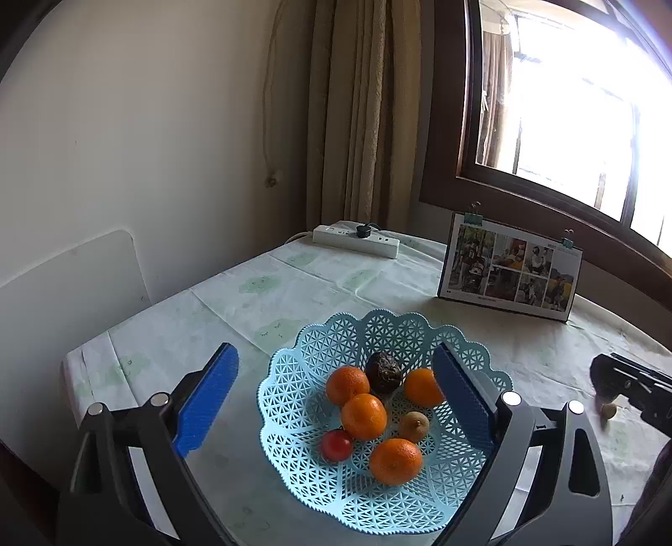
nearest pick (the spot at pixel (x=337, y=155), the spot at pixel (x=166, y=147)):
spot at pixel (x=166, y=147)
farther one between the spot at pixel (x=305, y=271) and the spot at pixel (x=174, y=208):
spot at pixel (x=174, y=208)
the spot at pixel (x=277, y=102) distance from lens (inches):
26.6
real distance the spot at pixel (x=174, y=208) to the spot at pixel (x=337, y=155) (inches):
20.7
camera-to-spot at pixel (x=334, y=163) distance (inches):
31.6
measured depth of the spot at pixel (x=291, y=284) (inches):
16.1
